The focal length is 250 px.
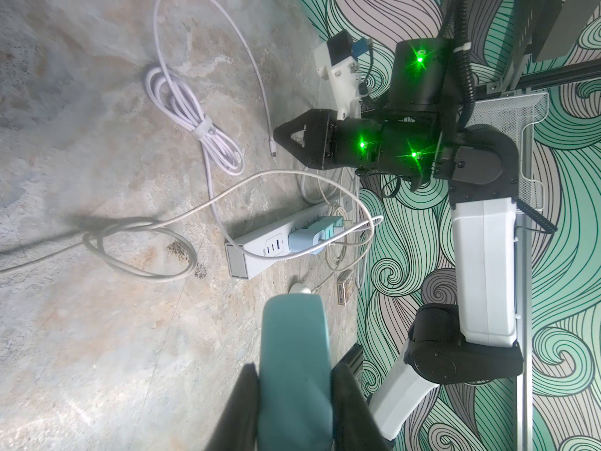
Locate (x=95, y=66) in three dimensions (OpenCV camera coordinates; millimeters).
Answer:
(-159, -115, 192)

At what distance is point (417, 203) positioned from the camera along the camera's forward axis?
0.804 m

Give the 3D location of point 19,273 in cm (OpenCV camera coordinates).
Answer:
(-18.0, 2.8, 15.4)

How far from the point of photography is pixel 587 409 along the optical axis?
60.0cm

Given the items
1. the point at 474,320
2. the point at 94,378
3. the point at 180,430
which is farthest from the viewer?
the point at 474,320

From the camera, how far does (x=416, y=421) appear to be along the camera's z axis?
0.765 metres

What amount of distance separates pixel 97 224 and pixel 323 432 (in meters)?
0.214

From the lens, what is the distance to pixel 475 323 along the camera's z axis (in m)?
0.310

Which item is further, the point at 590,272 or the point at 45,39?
the point at 590,272

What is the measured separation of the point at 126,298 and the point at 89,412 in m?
0.082

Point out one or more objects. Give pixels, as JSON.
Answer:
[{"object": "headset", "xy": [296, 351]}]

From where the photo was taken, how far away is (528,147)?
0.651 m

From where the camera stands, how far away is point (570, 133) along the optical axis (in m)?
0.654

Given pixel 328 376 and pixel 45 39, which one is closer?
pixel 328 376

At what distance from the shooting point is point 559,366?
2.055 feet

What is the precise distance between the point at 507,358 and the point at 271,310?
0.339 meters

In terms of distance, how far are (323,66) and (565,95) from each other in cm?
72.9

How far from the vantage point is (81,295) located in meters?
0.182
